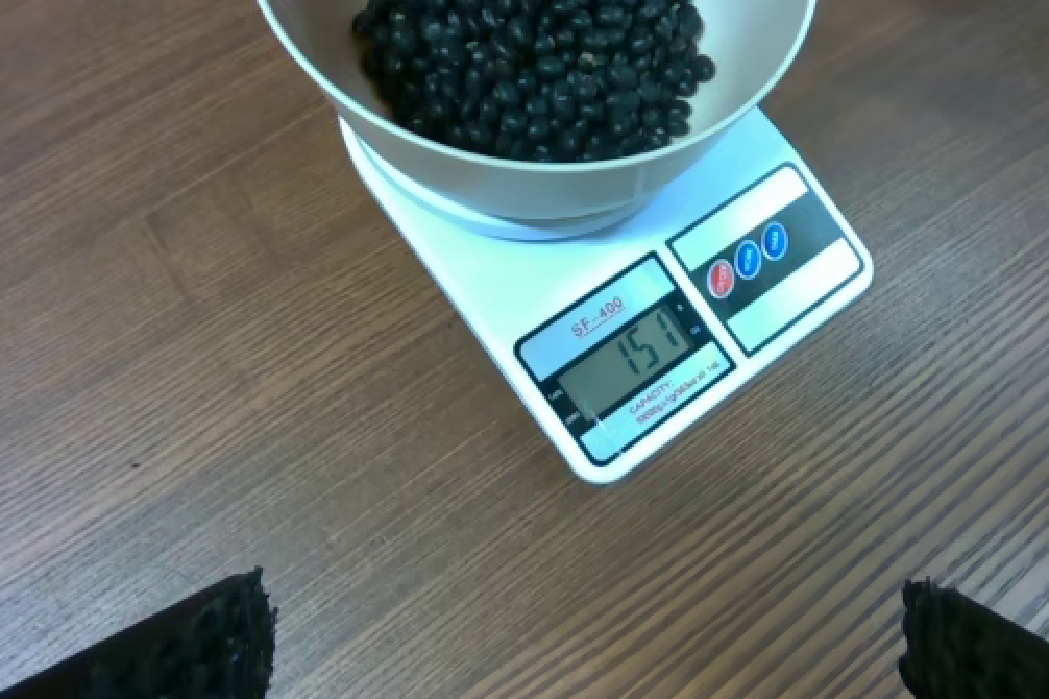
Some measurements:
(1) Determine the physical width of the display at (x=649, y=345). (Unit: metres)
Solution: 0.019
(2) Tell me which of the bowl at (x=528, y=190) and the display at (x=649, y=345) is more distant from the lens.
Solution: display
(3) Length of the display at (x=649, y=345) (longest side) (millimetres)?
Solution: 49
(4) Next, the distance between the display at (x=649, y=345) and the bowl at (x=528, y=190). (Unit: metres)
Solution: 0.087
